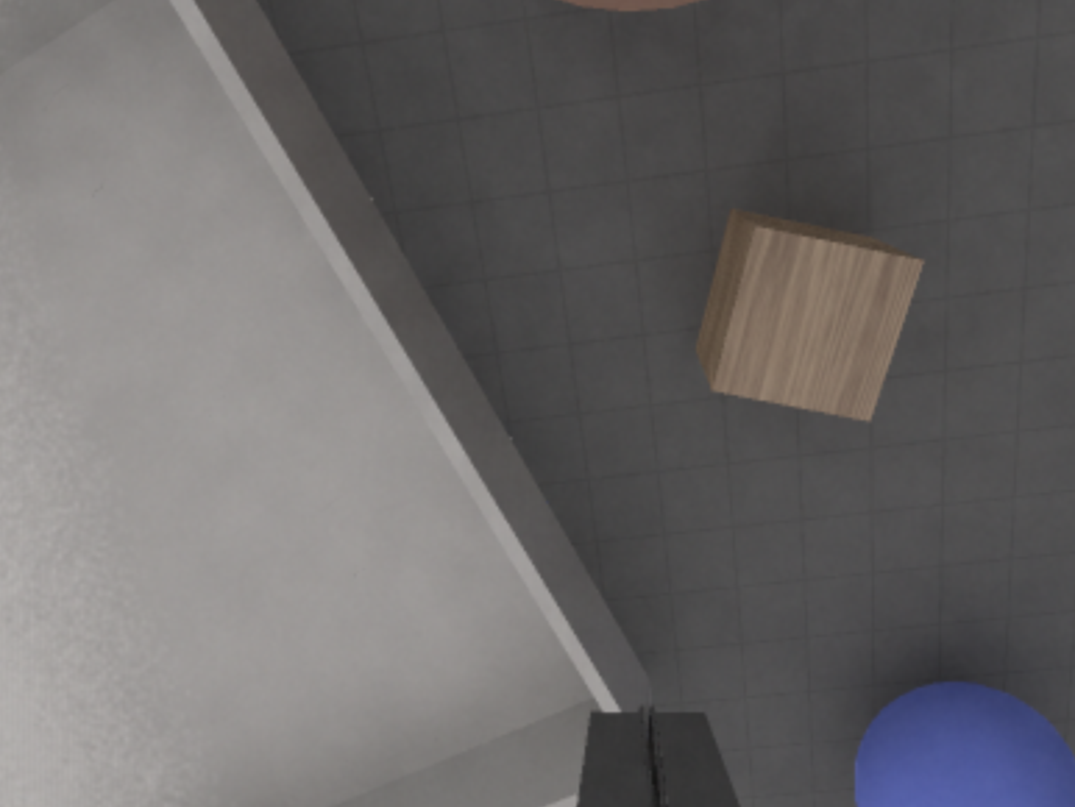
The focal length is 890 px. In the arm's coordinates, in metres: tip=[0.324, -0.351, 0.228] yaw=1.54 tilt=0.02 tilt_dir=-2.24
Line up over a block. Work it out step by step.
Block: pixel (803, 315)
Going straight down, the gripper lands at: (619, 416)
Offset right in the picture ≈ 0.043 m
Offset up in the picture ≈ 0.040 m
Picture right, in the arm's axes = (cos(yaw), sin(yaw)) = (cos(1.54), sin(1.54)) = (0.031, 1.000)
Picture up, in the arm's axes = (-sin(yaw), cos(yaw)) = (-1.000, 0.031)
Move = offset right × picture right + offset up × picture up = 0.043 × (0.031, 1.000) + 0.040 × (-1.000, 0.031) = (-0.039, 0.044) m
Goal = tip + move = (0.324, -0.351) + (-0.039, 0.044) = (0.285, -0.307) m
Length of the move = √((-0.039)² + 0.044²) = 0.059 m
Lined up before moving (within 0.02 m)? 0.059 ≥ 0.02, so no
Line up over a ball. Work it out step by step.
Ball: pixel (970, 797)
Going straight down, the gripper lands at: (619, 416)
Offset right in the picture ≈ 0.100 m
Offset up in the picture ≈ -0.092 m
Picture right, in the arm's axes = (cos(yaw), sin(yaw)) = (cos(1.54), sin(1.54)) = (0.031, 1.000)
Picture up, in the arm's axes = (-sin(yaw), cos(yaw)) = (-1.000, 0.031)
Move = offset right × picture right + offset up × picture up = 0.100 × (0.031, 1.000) + (-0.092) × (-1.000, 0.031) = (0.095, 0.097) m
Goal = tip + move = (0.324, -0.351) + (0.095, 0.097) = (0.419, -0.254) m
Length of the move = √(0.095² + 0.097²) = 0.136 m
Lined up before moving (within 0.02 m)? 0.136 ≥ 0.02, so no
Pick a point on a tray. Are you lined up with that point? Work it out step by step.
Tray: pixel (96, 496)
Going straight down, the gripper lands at: (619, 416)
Offset right in the picture ≈ -0.165 m
Offset up in the picture ≈ -0.029 m
Picture right, in the arm's axes = (cos(yaw), sin(yaw)) = (cos(1.54), sin(1.54)) = (0.031, 1.000)
Picture up, in the arm's axes = (-sin(yaw), cos(yaw)) = (-1.000, 0.031)
Move = offset right × picture right + offset up × picture up = -0.165 × (0.031, 1.000) + (-0.029) × (-1.000, 0.031) = (0.024, -0.166) m
Goal = tip + move = (0.324, -0.351) + (0.024, -0.166) = (0.348, -0.517) m
Length of the move = √(0.024² + (-0.166)²) = 0.168 m
Lined up (within 0.02 m)? 0.168 ≥ 0.02, so no
